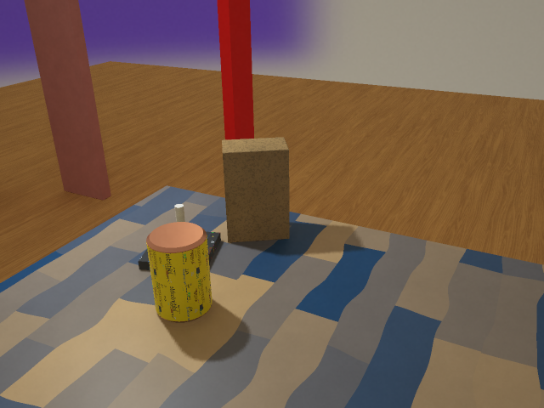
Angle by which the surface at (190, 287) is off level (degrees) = 90
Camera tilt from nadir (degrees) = 64
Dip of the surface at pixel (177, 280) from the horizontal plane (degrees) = 90
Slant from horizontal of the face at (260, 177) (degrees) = 90
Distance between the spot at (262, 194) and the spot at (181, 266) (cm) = 22.9
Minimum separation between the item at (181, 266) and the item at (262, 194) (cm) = 13.6
